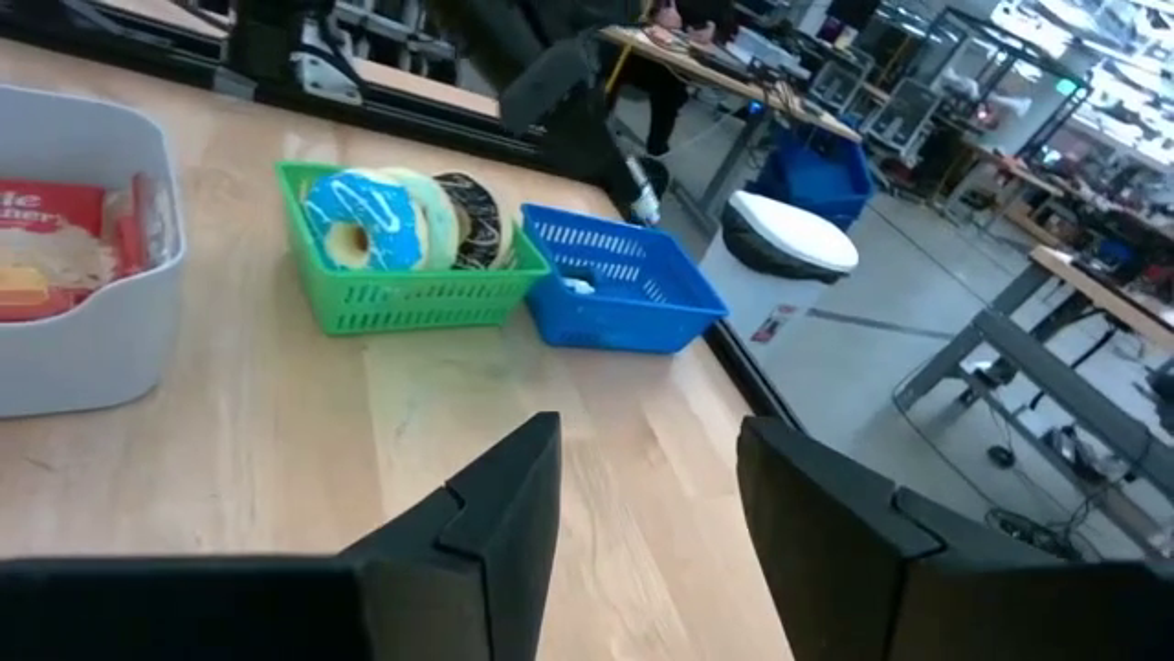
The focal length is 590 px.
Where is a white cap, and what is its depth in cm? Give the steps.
Position in the image: (804, 237)
Opposite edges: (734, 209), (858, 256)
Size in the image = sqrt((858 - 734)^2 + (256 - 209)^2) = 133 px
True size ≈ 40.6 cm
Distance from the camera = focal length * true size / size in the image = 590 * 40.6 / 133 = 180.1 cm
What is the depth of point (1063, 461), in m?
2.278
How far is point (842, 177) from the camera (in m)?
2.996
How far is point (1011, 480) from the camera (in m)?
2.483
